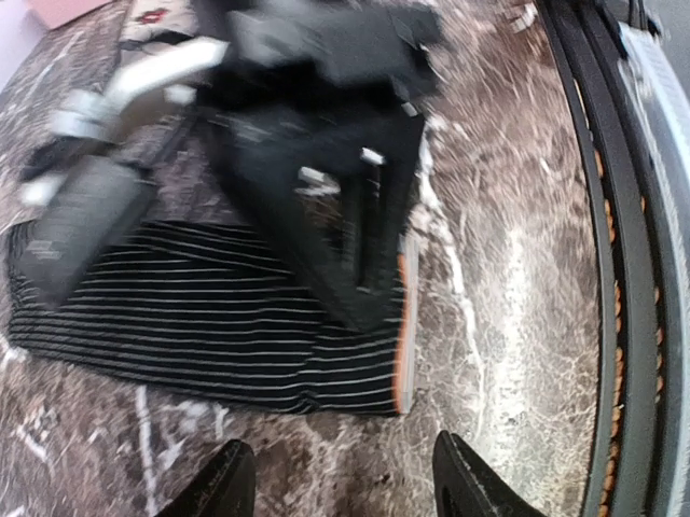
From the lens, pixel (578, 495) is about 122 millimetres away.
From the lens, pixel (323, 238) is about 114 millimetres away.
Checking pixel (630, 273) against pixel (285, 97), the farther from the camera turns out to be pixel (630, 273).
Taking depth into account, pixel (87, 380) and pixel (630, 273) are 311 millimetres apart.
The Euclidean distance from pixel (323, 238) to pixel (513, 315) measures 103 millimetres.
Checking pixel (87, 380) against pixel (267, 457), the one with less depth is pixel (267, 457).
